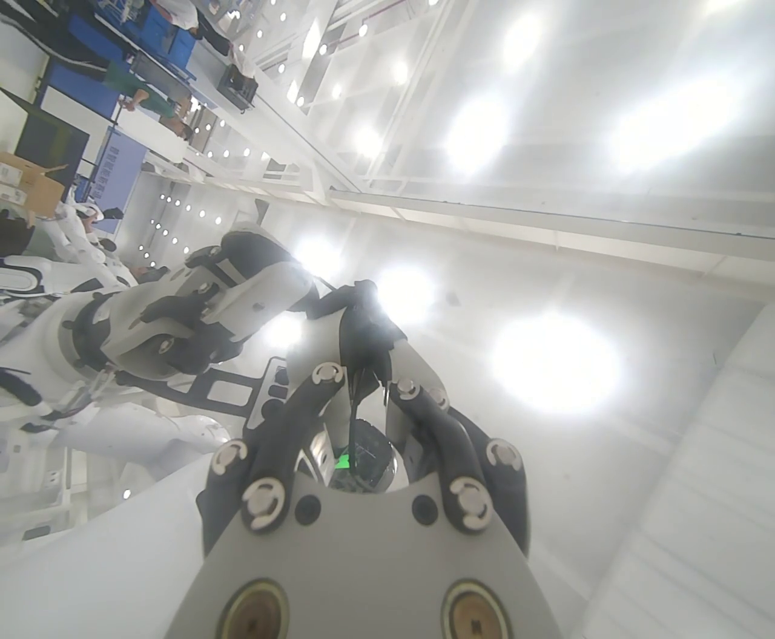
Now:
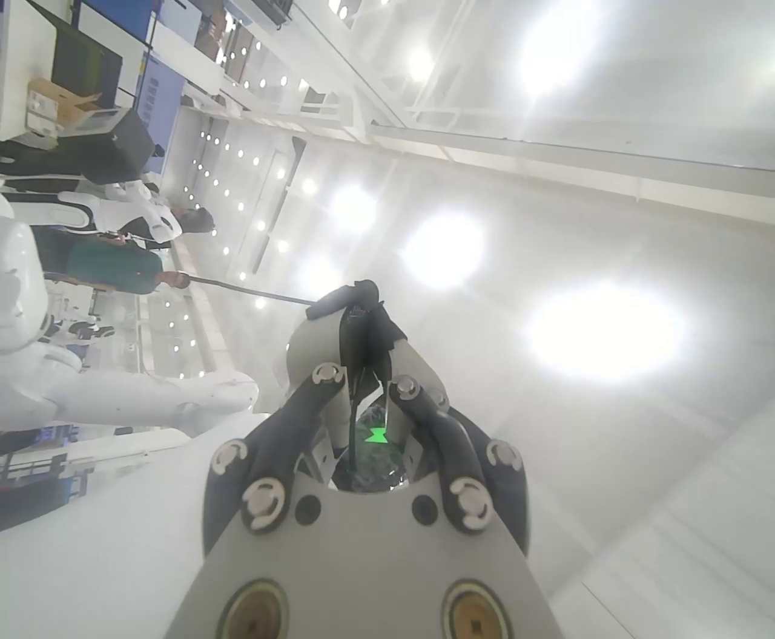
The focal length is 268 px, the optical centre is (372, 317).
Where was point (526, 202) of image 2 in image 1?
[470, 251]
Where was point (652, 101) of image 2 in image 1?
[552, 174]
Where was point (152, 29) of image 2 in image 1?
[119, 109]
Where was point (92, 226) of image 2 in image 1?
[39, 289]
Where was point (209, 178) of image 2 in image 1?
[168, 236]
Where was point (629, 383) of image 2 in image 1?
[583, 407]
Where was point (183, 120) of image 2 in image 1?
[142, 184]
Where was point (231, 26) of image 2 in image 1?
[196, 107]
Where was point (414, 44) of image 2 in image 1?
[363, 127]
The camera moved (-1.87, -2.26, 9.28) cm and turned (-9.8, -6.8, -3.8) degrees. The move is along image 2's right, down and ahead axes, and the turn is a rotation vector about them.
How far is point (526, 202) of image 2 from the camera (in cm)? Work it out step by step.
Match in image 1: (470, 251)
Lens distortion: small
With the camera's turn undone = (470, 251) rotated by (9.8, 6.8, 3.8) degrees = (522, 203)
Parallax in x = 522 - 526 = -4 px, too small to triangulate
Depth by eye ≈ 400.2 cm
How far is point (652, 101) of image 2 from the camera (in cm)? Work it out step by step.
Match in image 1: (552, 174)
Lens distortion: small
With the camera's turn undone = (552, 174) rotated by (9.8, 6.8, 3.8) degrees = (643, 106)
Parallax in x = 643 - 652 = -9 px, too small to triangulate
Depth by eye ≈ 304.0 cm
